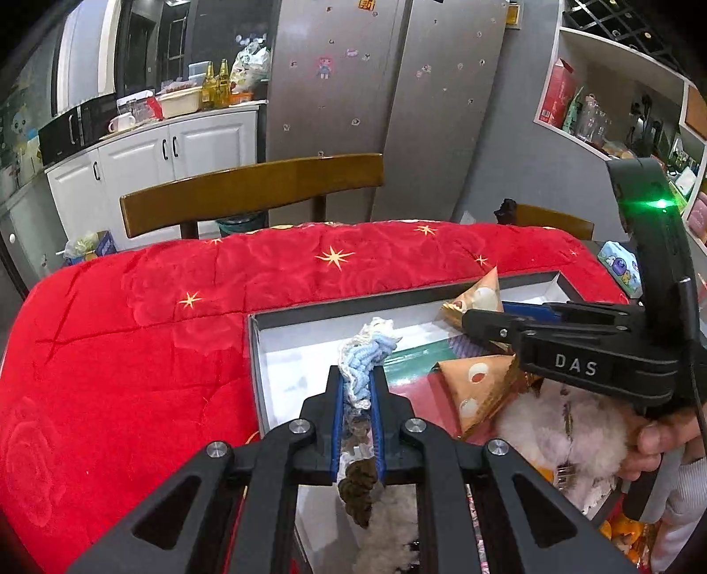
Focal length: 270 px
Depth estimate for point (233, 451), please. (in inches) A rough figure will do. Around 3 inches.
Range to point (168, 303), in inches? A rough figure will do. Around 8 inches.
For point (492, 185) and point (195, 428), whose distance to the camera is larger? Point (492, 185).
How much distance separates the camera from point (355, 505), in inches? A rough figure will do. Around 4 inches.
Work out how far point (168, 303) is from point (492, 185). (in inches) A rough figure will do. Around 53 inches.
